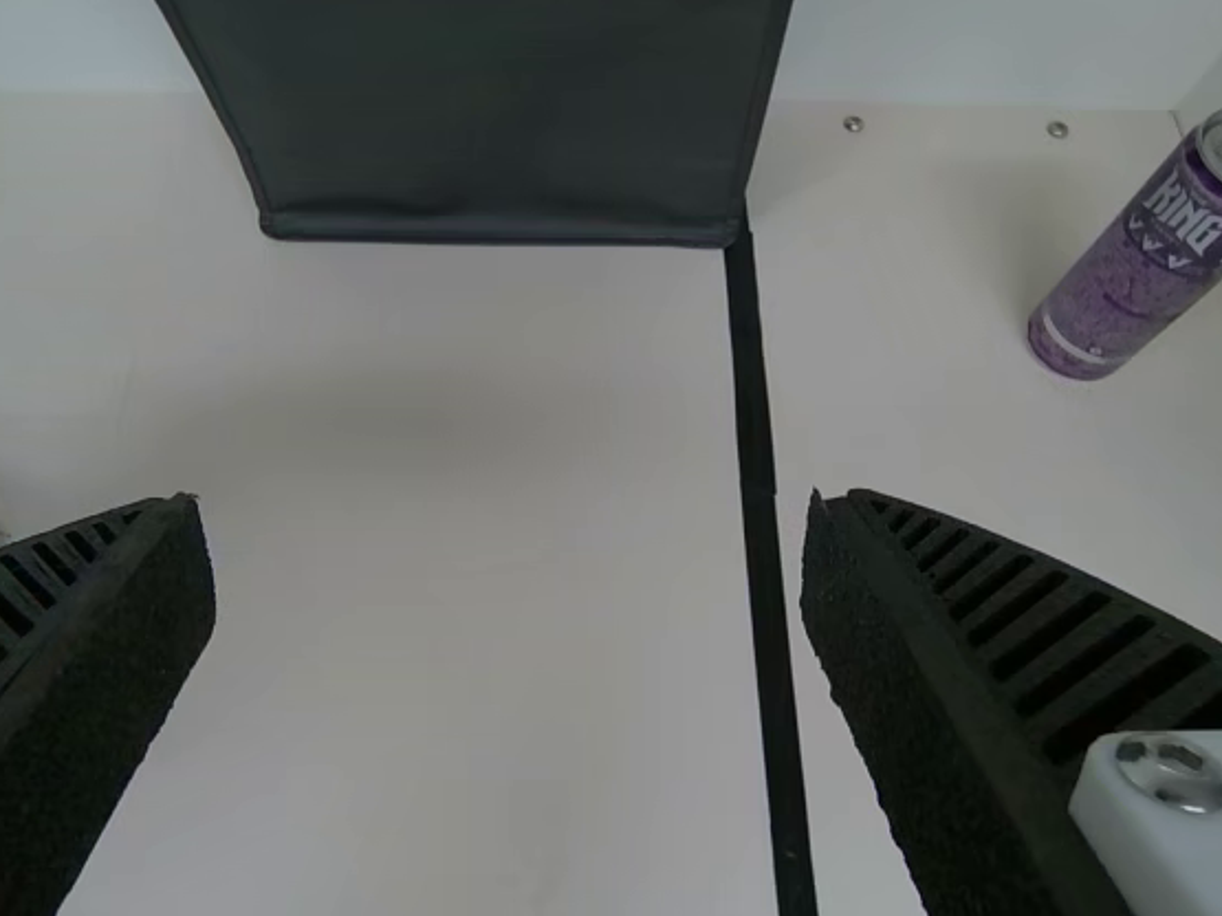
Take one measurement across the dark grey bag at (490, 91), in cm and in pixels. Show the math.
Physical size: about 29.1 cm
Endpoints: (205, 91), (767, 91)
Apparent size = 767 - 205 = 562 px
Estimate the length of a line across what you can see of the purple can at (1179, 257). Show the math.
Physical size: about 5.4 cm
Endpoints: (1123, 209), (1211, 285)
Apparent size = sqrt((1211 - 1123)^2 + (285 - 209)^2) = 116 px
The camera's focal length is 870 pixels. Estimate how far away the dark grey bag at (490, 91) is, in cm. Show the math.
Distance = focal length * physical size / apparent size = 870 * 29.1 / 562 = 45.0 cm
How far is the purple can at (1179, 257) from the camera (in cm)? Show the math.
Distance = focal length * physical size / apparent size = 870 * 5.4 / 116 = 40.5 cm
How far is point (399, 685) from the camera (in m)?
0.422
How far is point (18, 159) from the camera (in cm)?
56.2
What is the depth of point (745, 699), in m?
0.422
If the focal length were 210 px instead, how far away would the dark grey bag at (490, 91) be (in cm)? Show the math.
Distance = focal length * physical size / apparent size = 210 * 29.1 / 562 = 10.9 cm
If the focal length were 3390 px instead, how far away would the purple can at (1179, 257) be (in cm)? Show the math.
Distance = focal length * physical size / apparent size = 3390 * 5.4 / 116 = 157.8 cm
